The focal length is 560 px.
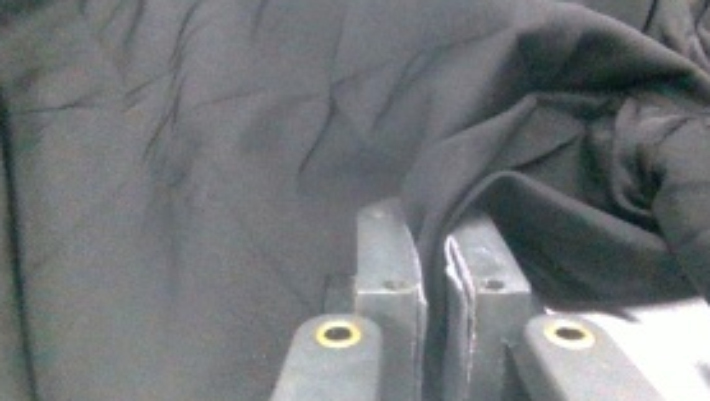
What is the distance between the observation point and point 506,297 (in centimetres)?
7.5

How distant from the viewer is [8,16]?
0.686 feet

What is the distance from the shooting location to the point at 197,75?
186 millimetres

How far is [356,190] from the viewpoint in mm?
147

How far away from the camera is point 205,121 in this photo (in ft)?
0.576

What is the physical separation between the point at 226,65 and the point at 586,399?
158 mm

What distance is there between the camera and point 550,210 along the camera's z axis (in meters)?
0.104

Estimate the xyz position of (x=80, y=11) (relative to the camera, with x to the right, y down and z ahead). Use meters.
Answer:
(-0.103, -0.071, 0.212)

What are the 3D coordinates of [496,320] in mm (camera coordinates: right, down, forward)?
(19, 16, 75)

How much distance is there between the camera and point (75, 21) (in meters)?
0.210

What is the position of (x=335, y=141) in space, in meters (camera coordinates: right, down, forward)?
(-0.005, -0.017, 0.162)

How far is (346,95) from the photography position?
0.167 metres

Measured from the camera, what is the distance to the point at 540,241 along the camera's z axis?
0.349ft
